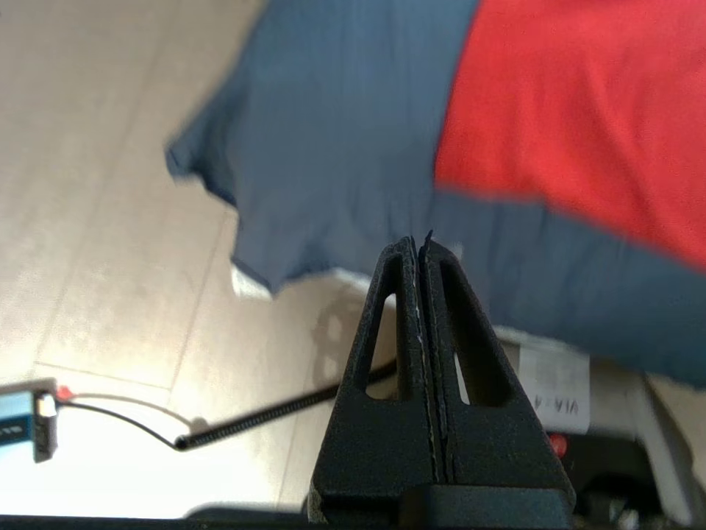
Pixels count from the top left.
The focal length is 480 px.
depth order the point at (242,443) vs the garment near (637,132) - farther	The point at (242,443)
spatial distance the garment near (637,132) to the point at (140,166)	29.7 in
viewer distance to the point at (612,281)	13.9 in
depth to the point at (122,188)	32.0 in
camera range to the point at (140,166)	32.3 in
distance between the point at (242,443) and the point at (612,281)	25.0 in
